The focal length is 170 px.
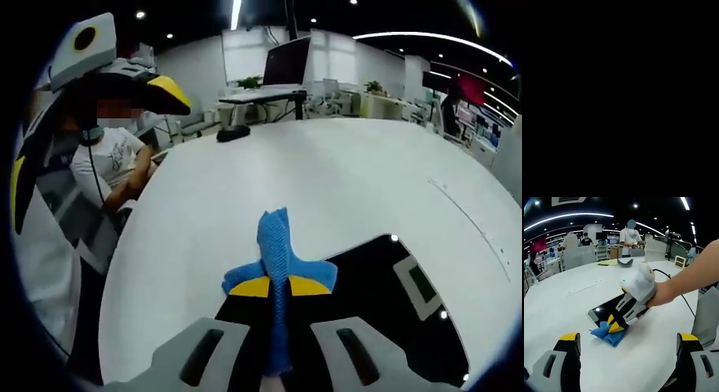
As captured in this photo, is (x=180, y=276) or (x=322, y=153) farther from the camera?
(x=322, y=153)

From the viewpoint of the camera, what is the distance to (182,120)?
228.0 centimetres

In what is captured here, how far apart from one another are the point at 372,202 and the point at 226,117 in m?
2.545

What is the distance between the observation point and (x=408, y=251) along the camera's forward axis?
0.135 m

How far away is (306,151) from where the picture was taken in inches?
13.75

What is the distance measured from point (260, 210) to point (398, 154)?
1.182ft

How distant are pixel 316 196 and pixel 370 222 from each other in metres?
0.081

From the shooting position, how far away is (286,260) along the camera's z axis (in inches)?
4.54

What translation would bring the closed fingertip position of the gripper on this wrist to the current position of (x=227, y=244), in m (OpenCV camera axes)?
(-0.059, -0.008, 0.052)

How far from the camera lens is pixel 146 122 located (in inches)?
81.52

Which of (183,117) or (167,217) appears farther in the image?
(183,117)

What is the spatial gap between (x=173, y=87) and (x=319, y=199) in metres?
0.208

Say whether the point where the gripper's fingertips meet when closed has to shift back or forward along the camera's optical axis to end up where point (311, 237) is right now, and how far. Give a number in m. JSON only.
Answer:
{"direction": "forward", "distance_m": 0.050}

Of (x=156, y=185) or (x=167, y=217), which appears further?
(x=156, y=185)

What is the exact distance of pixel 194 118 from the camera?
2.392 meters

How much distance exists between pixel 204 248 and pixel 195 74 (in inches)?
188.56

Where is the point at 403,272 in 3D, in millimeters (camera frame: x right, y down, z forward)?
(129, 70, 120)

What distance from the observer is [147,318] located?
10.6 cm

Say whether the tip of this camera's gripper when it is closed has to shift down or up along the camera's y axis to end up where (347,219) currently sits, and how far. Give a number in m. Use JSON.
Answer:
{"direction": "up", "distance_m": 0.033}

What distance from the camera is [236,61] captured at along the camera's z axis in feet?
10.712

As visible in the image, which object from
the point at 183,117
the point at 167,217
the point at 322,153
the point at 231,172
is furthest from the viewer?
the point at 183,117

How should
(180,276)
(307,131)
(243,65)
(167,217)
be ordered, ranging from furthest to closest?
(243,65)
(307,131)
(167,217)
(180,276)

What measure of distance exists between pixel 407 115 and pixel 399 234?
15.052ft

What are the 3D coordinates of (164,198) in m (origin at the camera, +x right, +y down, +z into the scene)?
(-0.189, -0.002, 0.262)

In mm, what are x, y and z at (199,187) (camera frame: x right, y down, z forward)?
(-121, -22, 276)

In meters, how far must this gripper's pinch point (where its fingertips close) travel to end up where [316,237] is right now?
0.064

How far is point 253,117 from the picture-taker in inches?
118.54
